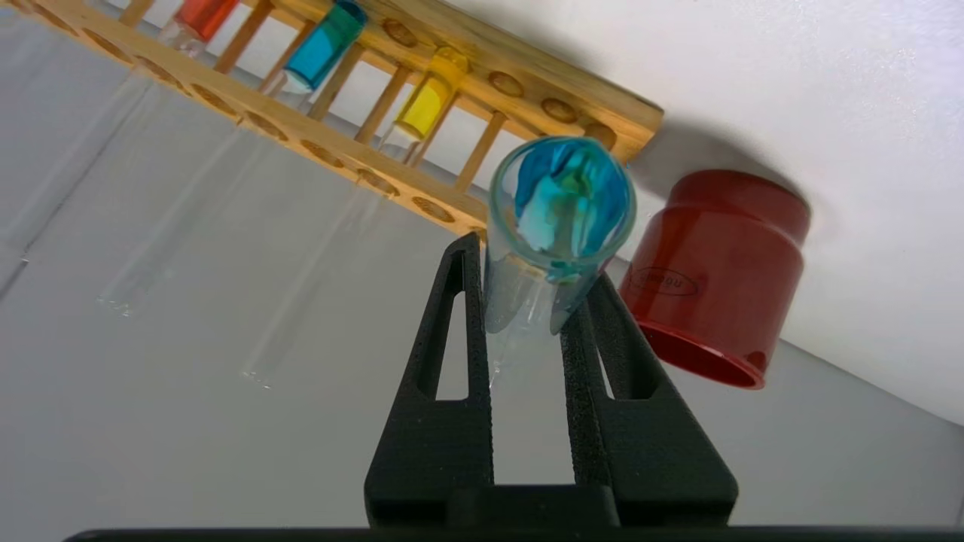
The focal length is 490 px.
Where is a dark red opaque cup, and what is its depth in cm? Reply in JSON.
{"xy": [708, 288], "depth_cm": 21.9}
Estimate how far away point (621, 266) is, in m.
0.441
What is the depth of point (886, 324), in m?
0.315
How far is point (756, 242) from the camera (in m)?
0.224
